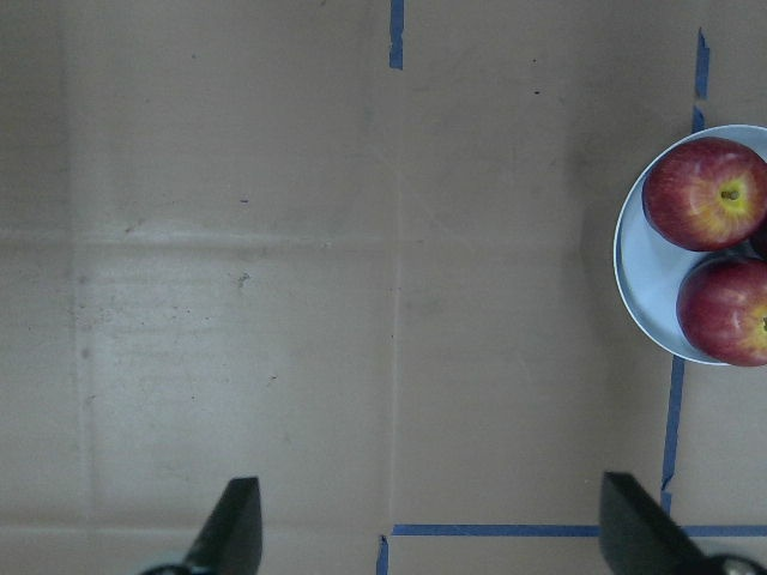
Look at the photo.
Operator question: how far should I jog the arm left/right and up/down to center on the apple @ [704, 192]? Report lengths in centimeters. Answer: right: 20 cm; up: 10 cm
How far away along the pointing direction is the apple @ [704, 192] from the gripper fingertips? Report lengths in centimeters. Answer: 22 cm
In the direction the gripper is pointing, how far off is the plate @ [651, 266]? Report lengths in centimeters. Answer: 28 cm
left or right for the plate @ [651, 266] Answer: right
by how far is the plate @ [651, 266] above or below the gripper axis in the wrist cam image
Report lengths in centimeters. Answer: up: 5 cm
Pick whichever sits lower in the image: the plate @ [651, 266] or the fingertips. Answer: the fingertips
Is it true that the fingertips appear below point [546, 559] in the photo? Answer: no
